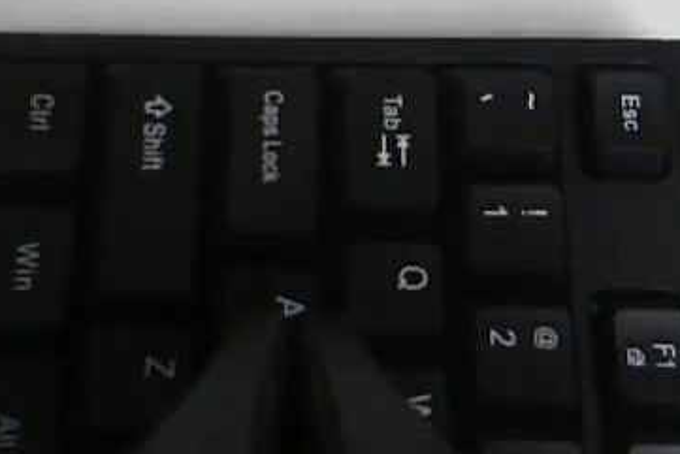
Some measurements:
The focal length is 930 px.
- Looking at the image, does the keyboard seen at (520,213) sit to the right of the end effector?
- Yes.
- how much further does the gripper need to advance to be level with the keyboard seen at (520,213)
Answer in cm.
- Approx. 3.2 cm.
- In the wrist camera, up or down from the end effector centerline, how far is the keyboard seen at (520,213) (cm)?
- 1.5 cm up.
